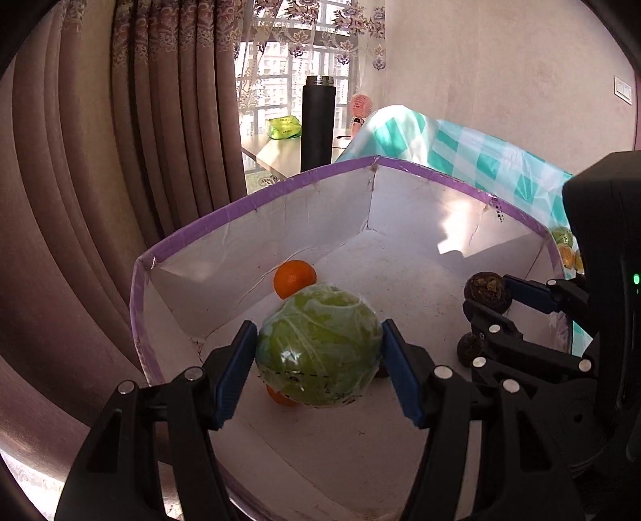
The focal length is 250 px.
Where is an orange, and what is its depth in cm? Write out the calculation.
Position in the image: (295, 275)
Opposite edges: (273, 286), (312, 266)
Apparent span = sqrt((312 - 273)**2 + (286 - 266)**2) = 44 px
Physical span ~ 4.4 cm
Distance from the camera = focal length * physical span / apparent span = 250 * 4.4 / 44 = 25.0 cm
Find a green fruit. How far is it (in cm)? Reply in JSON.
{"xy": [319, 348], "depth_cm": 9.0}
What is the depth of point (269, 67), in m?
0.80
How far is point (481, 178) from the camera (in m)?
0.43
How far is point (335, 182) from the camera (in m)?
0.27
